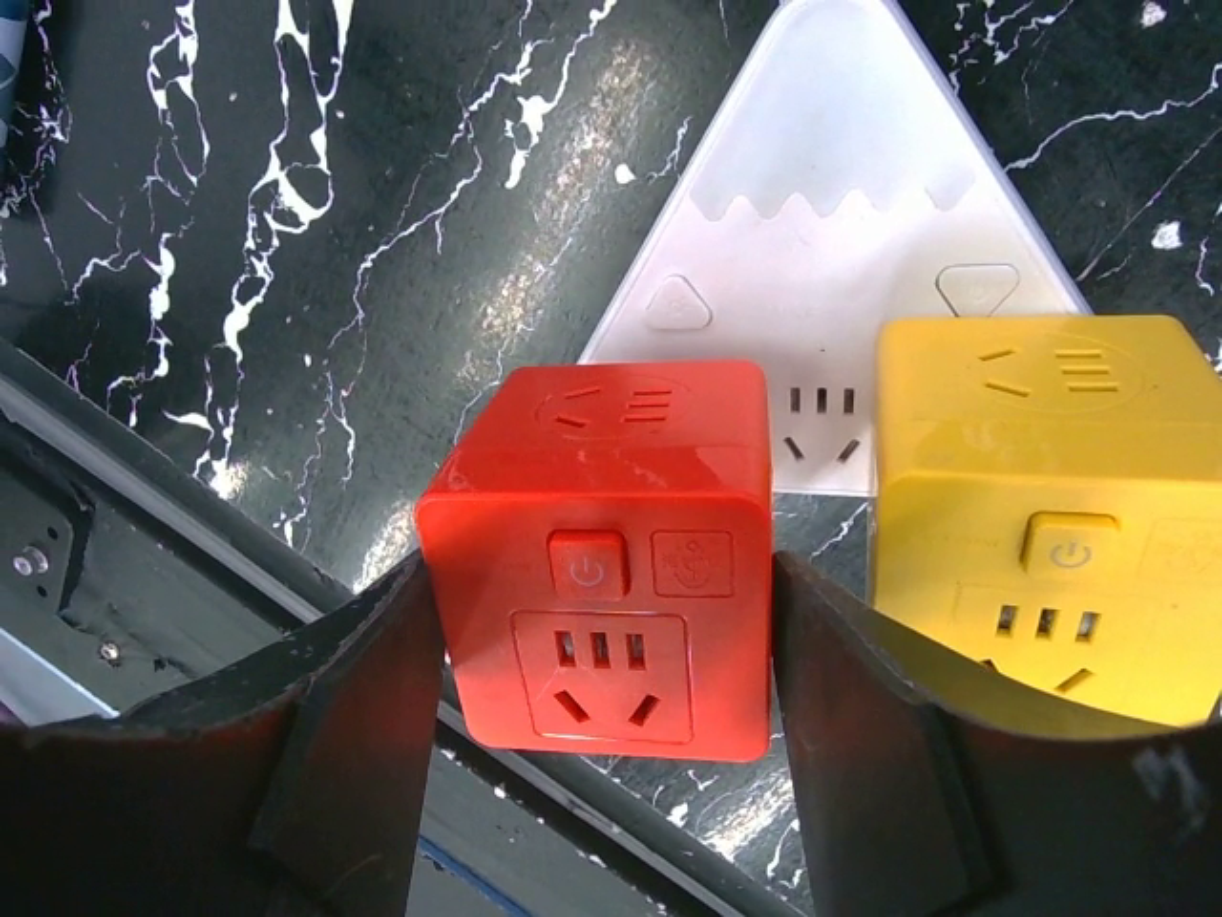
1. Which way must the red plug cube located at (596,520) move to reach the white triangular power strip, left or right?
right
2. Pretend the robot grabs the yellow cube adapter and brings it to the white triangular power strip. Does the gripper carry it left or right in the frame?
left
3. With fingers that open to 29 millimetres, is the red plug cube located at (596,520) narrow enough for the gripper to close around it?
no
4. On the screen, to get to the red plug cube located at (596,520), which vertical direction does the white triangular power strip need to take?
down
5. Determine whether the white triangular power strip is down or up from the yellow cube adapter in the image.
up
